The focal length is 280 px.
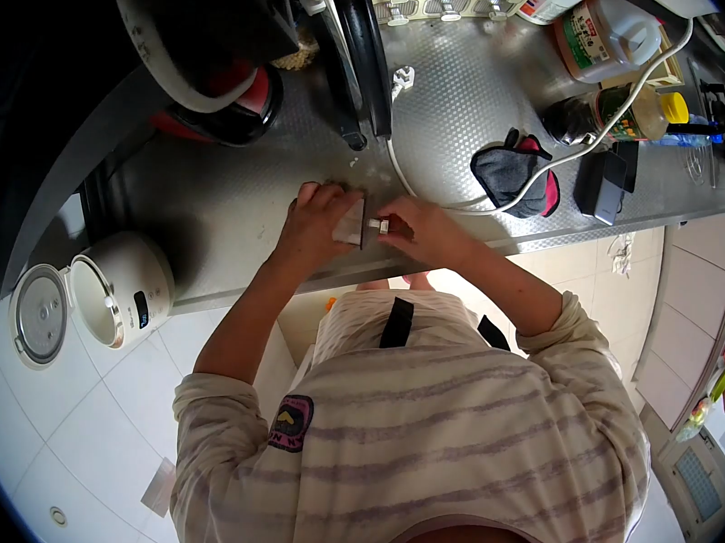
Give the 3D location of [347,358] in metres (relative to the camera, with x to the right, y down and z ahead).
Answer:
(-0.015, 0.087, 0.272)

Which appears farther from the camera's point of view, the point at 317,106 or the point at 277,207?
the point at 277,207

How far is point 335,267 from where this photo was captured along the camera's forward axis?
48.0cm

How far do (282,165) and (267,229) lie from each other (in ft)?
0.364

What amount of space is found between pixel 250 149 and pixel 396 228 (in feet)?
0.926

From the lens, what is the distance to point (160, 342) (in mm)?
634

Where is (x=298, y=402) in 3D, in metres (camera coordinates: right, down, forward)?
(-0.059, 0.119, 0.230)

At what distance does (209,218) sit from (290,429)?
1.349 ft

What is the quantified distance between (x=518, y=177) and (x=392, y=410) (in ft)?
1.200

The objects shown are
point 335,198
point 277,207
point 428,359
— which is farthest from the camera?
point 277,207

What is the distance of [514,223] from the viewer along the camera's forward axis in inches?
16.31

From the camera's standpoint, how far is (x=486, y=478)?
0.145 metres

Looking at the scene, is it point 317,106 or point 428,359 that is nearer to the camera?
point 428,359

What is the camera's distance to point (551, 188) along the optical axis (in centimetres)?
37.7

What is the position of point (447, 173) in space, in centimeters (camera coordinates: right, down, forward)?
(23.1, -27.2, 71.6)

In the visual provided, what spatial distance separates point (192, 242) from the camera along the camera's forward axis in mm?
478

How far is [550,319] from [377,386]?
0.745ft

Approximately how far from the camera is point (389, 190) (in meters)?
0.414

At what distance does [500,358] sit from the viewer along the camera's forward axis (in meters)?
0.235

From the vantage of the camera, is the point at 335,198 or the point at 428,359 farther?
the point at 335,198

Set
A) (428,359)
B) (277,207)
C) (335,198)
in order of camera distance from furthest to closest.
(277,207)
(335,198)
(428,359)

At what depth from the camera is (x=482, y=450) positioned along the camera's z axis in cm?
16.7

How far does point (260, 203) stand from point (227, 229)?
0.084 meters
